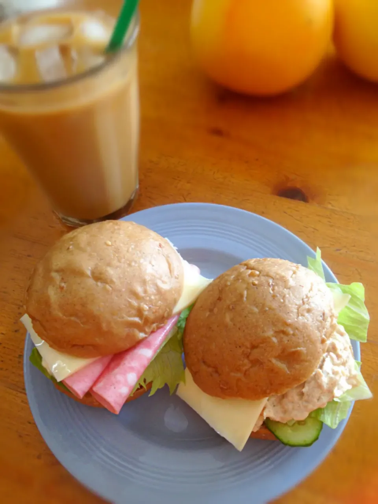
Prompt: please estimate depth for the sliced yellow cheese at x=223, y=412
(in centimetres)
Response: 38.1 centimetres.

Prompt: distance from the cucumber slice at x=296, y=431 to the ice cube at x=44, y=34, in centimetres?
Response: 30.5 centimetres.

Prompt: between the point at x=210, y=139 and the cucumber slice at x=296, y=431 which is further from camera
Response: The point at x=210, y=139.

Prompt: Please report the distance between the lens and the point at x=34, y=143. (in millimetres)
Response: 404 millimetres.

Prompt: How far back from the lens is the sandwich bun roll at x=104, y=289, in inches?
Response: 14.4 inches.

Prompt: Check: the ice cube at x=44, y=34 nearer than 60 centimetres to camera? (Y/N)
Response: Y.

